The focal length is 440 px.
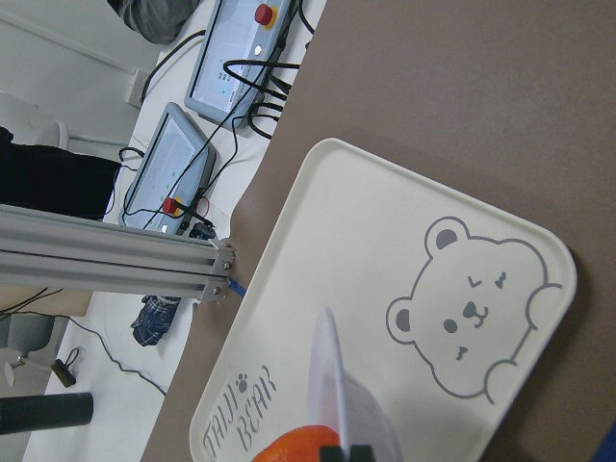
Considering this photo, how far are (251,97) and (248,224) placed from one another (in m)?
0.277

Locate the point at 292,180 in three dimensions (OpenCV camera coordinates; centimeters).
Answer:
(-1.8, -5.2, 46.7)

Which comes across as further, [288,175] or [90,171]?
[90,171]

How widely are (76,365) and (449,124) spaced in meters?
1.099

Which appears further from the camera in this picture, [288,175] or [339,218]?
[288,175]

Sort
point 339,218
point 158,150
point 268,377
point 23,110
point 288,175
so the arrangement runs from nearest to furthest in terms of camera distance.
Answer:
1. point 339,218
2. point 268,377
3. point 288,175
4. point 158,150
5. point 23,110

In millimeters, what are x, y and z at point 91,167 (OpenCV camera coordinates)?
(-637, -181, 1305)

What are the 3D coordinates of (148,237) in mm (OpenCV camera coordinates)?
(-161, 8, 447)

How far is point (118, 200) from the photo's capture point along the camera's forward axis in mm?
1076

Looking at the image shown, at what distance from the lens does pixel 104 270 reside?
424 mm

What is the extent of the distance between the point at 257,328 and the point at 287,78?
39.1 centimetres

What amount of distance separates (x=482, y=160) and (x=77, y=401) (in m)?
1.007

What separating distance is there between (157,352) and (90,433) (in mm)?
326

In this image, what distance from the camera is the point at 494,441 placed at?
28.2 centimetres

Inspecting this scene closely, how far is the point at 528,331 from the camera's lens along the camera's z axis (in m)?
0.276

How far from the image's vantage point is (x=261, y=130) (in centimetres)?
69.4

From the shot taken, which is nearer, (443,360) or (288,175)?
(443,360)

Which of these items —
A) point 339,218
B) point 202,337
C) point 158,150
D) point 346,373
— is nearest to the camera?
point 346,373

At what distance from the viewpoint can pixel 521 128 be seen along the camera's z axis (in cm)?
30.5

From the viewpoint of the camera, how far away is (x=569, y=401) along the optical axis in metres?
0.257

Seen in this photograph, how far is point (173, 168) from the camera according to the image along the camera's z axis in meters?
0.831

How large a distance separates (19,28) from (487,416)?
2.201 m

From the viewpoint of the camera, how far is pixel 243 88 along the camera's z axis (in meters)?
0.698
